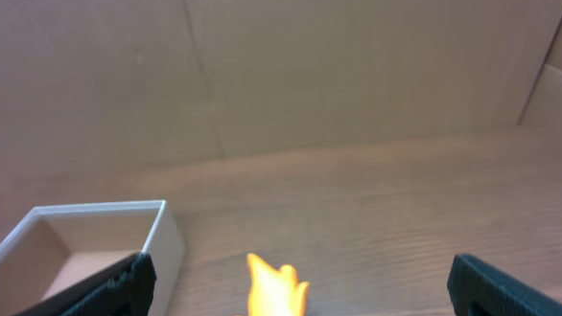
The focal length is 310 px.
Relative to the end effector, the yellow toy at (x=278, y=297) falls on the left.
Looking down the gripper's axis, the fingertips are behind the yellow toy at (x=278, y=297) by 0.176 m.
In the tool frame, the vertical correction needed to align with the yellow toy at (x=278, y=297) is 0.210 m down.
